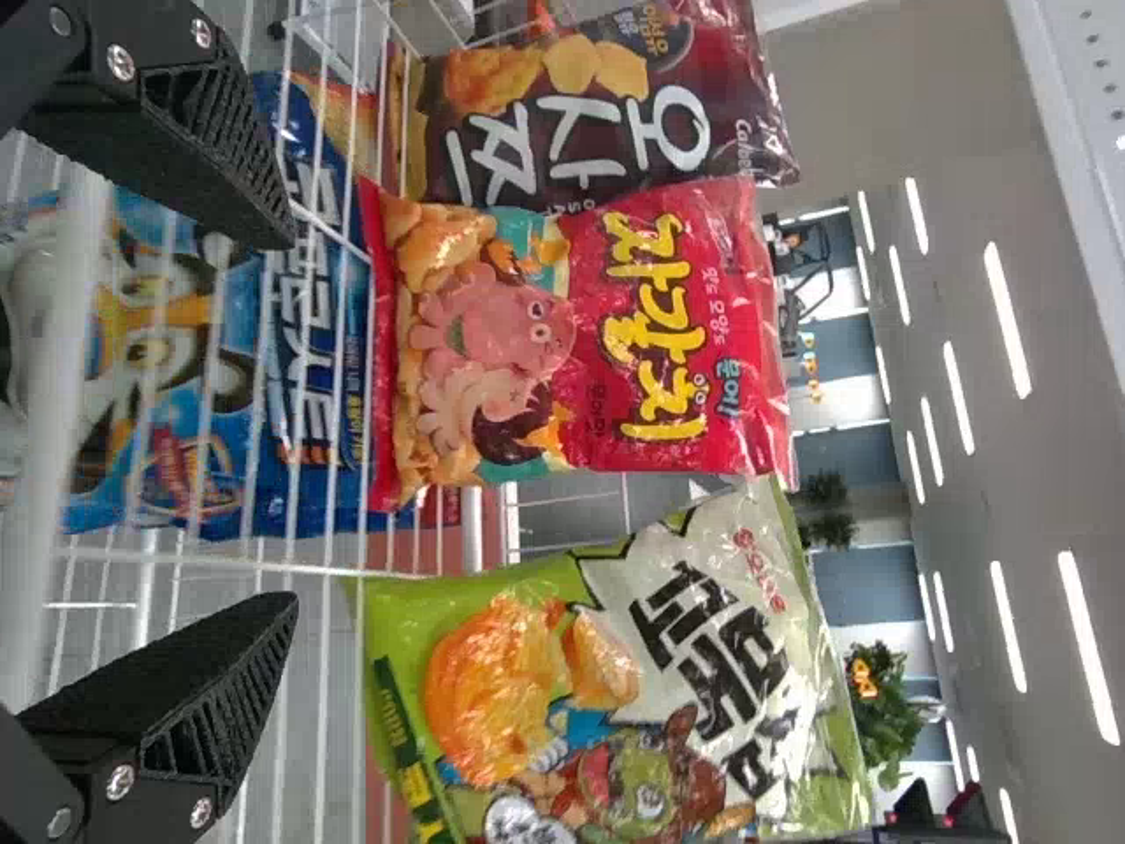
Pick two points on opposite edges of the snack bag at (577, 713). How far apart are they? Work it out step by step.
True size ≈ 21.1 cm
Edge pixels: (384, 764), (831, 648)
Apparent size = sqrt((831 - 384)^2 + (764 - 648)^2) = 462 px
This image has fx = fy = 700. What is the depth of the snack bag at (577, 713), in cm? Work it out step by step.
Distance = focal length * true size / apparent size = 700 * 21.1 / 462 = 32.0 cm
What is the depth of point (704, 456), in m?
0.344
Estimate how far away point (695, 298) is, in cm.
34.5
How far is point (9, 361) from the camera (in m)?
0.365
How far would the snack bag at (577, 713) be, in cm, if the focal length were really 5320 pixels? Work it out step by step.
Distance = focal length * true size / apparent size = 5320 * 21.1 / 462 = 243.0 cm
